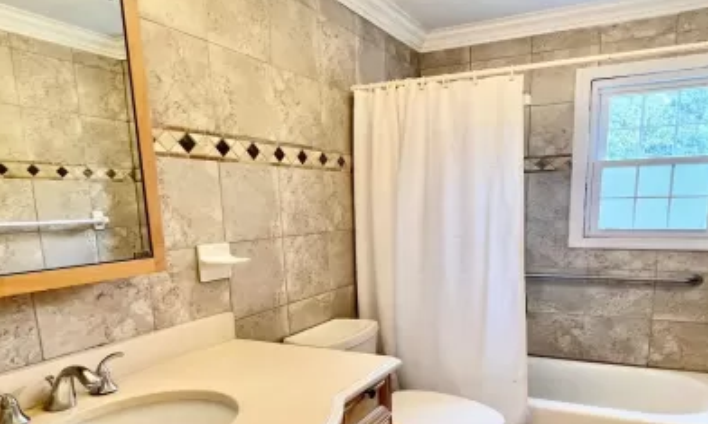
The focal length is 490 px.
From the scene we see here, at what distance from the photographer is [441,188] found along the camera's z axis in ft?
7.26

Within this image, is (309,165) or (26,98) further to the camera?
(309,165)

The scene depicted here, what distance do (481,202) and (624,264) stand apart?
1.10 metres

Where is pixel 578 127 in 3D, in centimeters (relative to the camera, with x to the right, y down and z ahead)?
(121, -43, 275)

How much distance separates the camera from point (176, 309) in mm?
1485

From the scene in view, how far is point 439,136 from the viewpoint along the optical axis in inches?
87.0

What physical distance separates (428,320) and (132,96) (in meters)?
1.51

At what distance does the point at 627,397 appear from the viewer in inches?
101

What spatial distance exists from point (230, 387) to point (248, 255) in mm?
641

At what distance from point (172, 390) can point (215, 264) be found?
0.48 m

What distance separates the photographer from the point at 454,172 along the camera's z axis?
2189mm

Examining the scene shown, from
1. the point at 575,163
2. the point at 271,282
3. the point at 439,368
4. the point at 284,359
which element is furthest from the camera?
the point at 575,163

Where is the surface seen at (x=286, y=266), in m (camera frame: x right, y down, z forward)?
(-0.27, 0.23, 1.95)

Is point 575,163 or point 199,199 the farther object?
point 575,163

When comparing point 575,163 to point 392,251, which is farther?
point 575,163

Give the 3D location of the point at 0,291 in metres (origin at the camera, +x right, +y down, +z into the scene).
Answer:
(-0.74, 0.17, 1.03)

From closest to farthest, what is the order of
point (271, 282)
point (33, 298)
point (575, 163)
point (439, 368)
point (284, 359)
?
point (33, 298) → point (284, 359) → point (271, 282) → point (439, 368) → point (575, 163)

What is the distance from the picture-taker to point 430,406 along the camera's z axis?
187 centimetres

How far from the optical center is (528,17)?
2.79 meters

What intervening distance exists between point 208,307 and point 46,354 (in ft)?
1.69

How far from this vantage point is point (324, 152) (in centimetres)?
222

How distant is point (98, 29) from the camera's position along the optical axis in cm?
132

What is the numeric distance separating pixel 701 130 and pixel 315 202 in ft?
6.54
